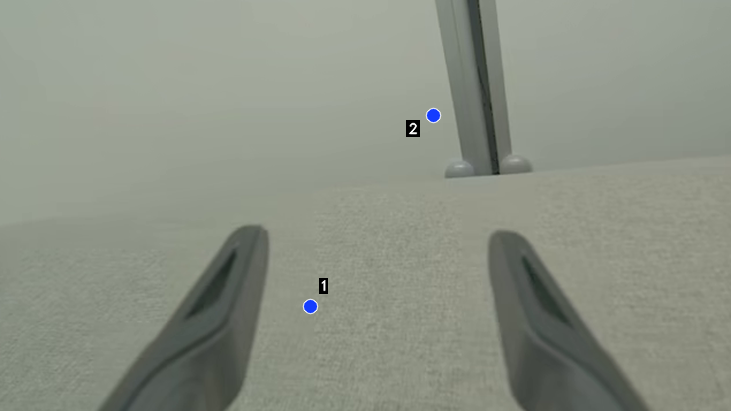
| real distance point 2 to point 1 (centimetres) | 44.2 |
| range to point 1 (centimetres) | 31.1 |
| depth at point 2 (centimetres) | 70.3 |
